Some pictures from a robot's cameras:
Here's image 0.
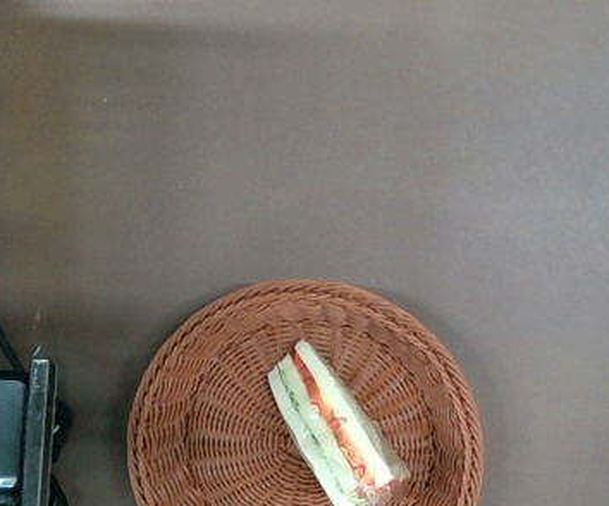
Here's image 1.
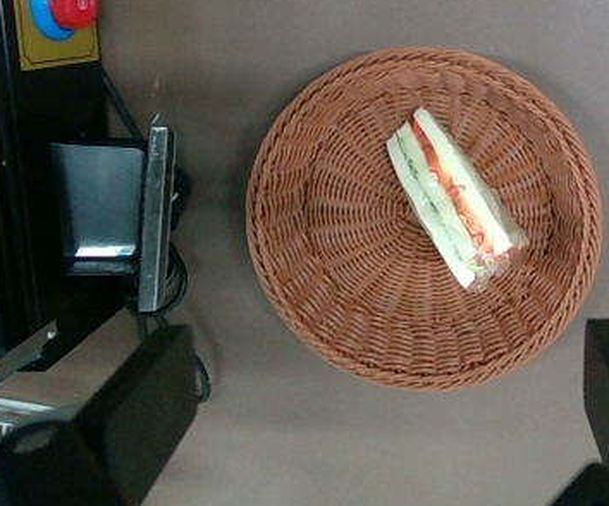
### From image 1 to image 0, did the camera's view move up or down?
up

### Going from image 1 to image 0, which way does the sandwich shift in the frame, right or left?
left

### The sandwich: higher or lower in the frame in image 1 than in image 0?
higher

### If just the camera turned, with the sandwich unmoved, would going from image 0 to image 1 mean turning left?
yes

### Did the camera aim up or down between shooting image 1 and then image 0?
up

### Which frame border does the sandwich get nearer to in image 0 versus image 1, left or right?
left

